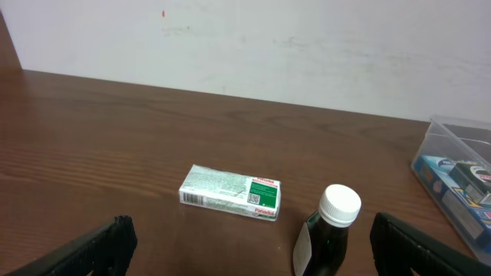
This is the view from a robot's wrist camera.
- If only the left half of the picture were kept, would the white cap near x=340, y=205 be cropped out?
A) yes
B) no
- A) yes
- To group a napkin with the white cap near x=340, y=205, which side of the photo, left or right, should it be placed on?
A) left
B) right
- B) right
